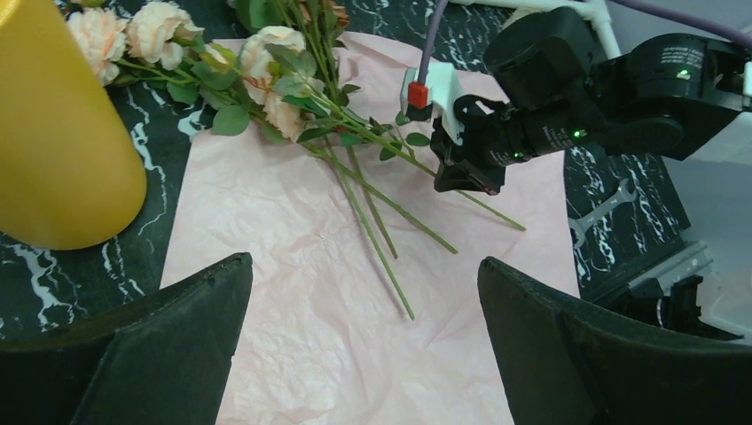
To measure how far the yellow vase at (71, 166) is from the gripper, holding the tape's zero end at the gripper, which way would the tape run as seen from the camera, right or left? left
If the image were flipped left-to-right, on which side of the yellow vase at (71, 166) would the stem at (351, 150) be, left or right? left
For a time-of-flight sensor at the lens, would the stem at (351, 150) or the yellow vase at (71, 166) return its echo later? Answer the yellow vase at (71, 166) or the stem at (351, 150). the stem
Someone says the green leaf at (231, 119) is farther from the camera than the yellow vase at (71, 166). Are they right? yes
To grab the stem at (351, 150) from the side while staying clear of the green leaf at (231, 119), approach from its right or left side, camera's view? right
